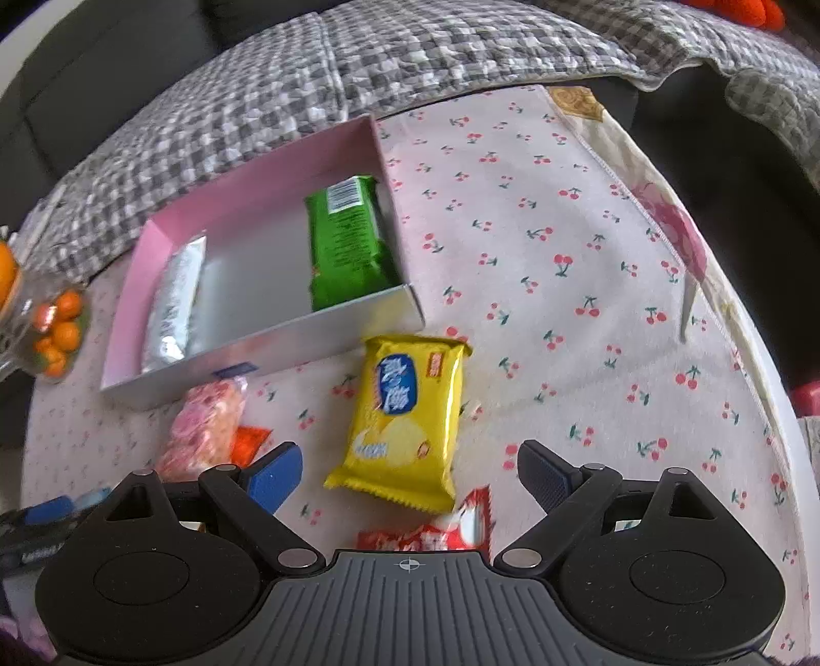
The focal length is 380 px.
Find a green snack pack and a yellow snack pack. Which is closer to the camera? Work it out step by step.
Green snack pack: at (351, 255), depth ≈ 20.8 cm
Yellow snack pack: at (405, 421), depth ≈ 18.2 cm
Depths: 18.2 < 20.8
Answer: yellow snack pack
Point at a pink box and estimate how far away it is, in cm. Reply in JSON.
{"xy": [249, 338], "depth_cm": 19.9}
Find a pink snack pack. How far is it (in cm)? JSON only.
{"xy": [206, 424], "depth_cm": 18.6}
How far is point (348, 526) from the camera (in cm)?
18.6
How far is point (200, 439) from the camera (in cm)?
17.6
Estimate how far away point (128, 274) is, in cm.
27.2
